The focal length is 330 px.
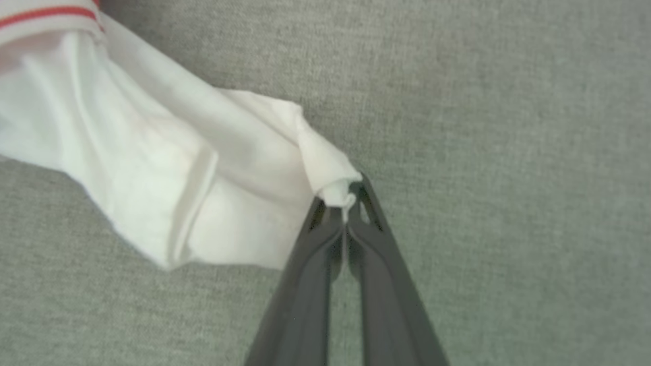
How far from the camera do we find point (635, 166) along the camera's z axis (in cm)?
12.5

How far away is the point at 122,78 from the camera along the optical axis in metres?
0.10

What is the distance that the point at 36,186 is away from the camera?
11.8cm

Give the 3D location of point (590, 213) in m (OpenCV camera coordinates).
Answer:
(0.105, 0.012, 0.124)

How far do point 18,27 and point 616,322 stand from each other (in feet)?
0.77

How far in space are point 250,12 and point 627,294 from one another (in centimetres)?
18.7

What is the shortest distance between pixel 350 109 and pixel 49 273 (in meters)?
0.12

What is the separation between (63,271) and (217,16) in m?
0.11

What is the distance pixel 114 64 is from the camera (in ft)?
0.34

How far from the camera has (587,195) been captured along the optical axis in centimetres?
12.4

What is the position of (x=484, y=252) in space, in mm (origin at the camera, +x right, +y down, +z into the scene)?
(60, 26, 123)

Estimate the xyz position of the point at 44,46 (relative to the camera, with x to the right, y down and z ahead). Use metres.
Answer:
(-0.085, -0.041, 0.097)

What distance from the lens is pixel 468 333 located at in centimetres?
12.4

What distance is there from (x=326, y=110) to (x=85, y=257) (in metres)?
0.10

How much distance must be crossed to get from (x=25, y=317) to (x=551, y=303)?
0.644 feet

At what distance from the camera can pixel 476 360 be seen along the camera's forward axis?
4.90 inches

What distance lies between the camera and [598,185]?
0.12 meters

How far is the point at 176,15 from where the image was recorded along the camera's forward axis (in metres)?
0.12
